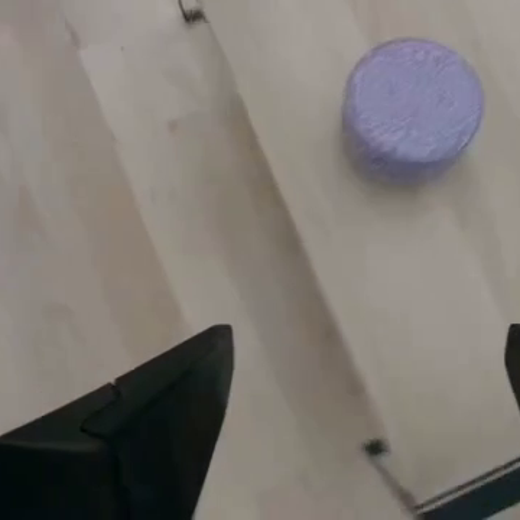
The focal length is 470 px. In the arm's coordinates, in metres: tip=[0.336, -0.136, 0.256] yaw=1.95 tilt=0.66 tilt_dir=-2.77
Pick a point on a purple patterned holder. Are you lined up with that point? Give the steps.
Purple patterned holder: pixel (413, 93)
Spot straight below the gripper: (336, 388)
Offset right in the picture ≈ 0.030 m
Offset up in the picture ≈ 0.117 m
Picture right, in the arm's axes = (cos(yaw), sin(yaw)) = (cos(1.95), sin(1.95)) = (-0.370, 0.929)
Picture up, in the arm's axes = (-sin(yaw), cos(yaw)) = (-0.929, -0.370)
Move = offset right × picture right + offset up × picture up = 0.030 × (-0.370, 0.929) + 0.117 × (-0.929, -0.370) = (-0.120, -0.015) m
New position = tip + move = (0.336, -0.136) + (-0.120, -0.015) = (0.216, -0.151) m
Distance to move = √((-0.120)² + (-0.015)²) = 0.121 m
Lined up (within 0.02 m)? 0.121 ≥ 0.02, so no
